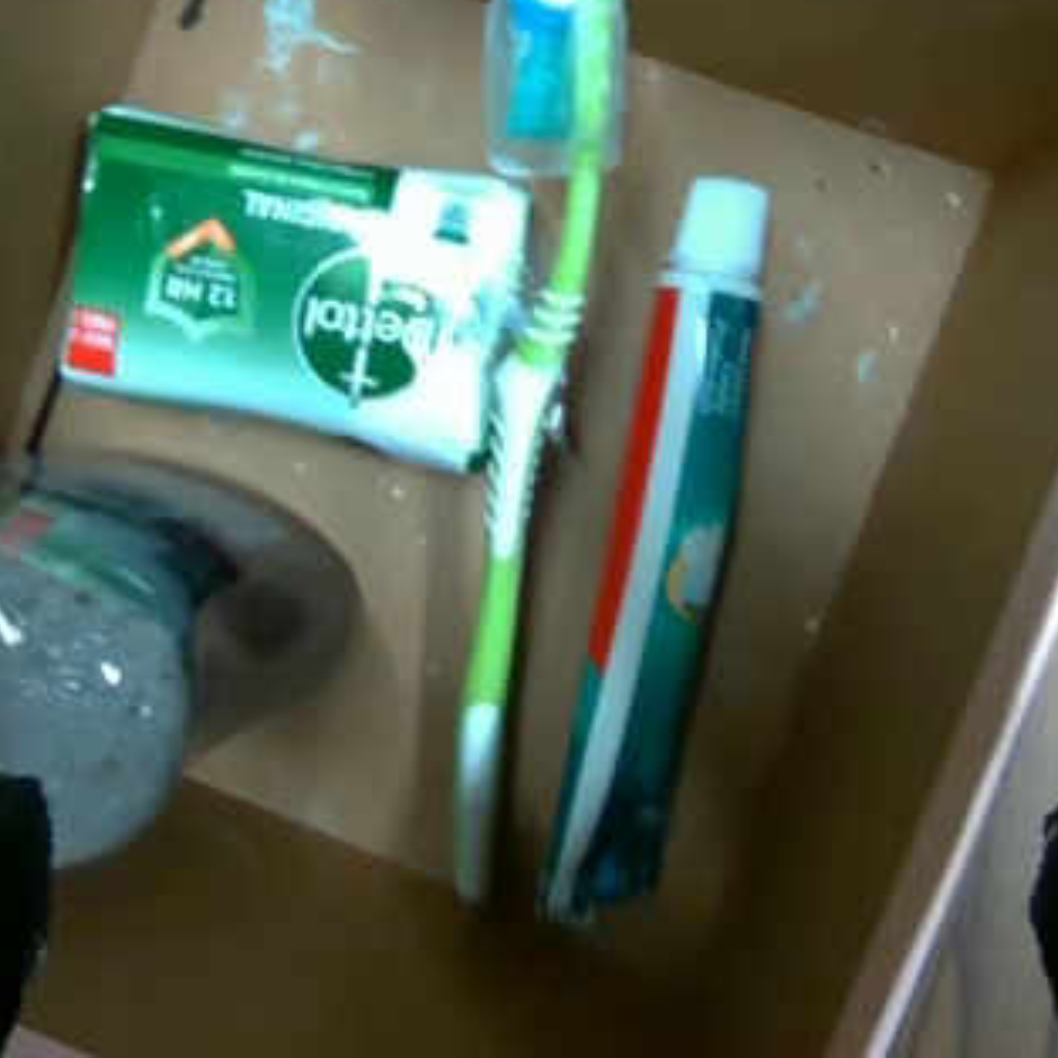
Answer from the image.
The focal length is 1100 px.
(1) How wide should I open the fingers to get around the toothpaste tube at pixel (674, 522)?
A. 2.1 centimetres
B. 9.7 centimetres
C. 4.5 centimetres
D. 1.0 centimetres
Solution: A
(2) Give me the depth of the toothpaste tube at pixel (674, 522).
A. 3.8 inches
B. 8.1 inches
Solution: B
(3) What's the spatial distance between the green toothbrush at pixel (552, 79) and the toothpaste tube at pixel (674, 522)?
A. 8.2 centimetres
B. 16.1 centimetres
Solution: A
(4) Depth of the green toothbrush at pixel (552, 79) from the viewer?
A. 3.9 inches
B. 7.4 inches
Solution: B
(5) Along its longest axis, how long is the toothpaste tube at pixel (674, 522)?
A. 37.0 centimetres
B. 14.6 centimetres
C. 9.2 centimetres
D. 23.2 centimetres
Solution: B
